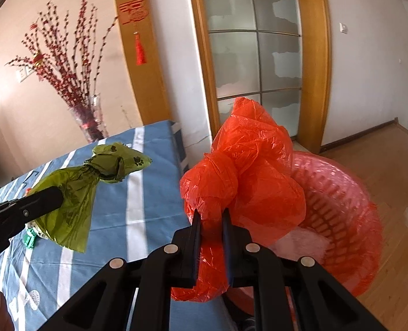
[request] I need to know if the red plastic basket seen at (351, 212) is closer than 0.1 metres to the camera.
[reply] Nope
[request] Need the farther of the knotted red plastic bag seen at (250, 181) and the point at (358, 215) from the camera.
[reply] The point at (358, 215)
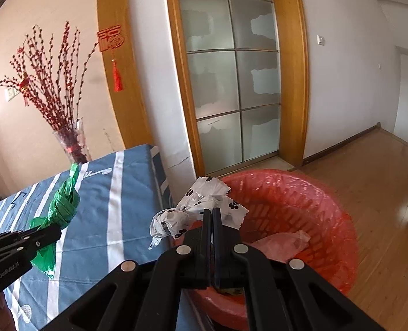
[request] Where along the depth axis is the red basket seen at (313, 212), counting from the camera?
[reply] Approximately 0.293 metres
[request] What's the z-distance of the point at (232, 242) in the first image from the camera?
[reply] Approximately 0.083 metres
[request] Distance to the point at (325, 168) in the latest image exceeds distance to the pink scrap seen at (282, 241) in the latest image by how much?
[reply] Approximately 1.121 metres
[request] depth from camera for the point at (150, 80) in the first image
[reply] Approximately 0.777 metres
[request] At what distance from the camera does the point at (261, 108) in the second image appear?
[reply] Approximately 1.456 metres
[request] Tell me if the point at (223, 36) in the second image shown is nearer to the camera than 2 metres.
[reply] Yep
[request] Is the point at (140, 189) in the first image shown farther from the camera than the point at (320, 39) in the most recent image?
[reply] Nope
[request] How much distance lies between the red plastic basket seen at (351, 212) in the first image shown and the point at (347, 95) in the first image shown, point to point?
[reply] Approximately 1.607 metres
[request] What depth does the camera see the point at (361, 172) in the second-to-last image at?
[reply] Approximately 1.152 metres
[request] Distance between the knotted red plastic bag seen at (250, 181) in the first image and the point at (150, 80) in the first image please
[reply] Approximately 0.837 metres
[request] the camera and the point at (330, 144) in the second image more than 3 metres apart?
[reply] Nope
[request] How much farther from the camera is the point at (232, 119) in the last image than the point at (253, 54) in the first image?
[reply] 0.310 metres
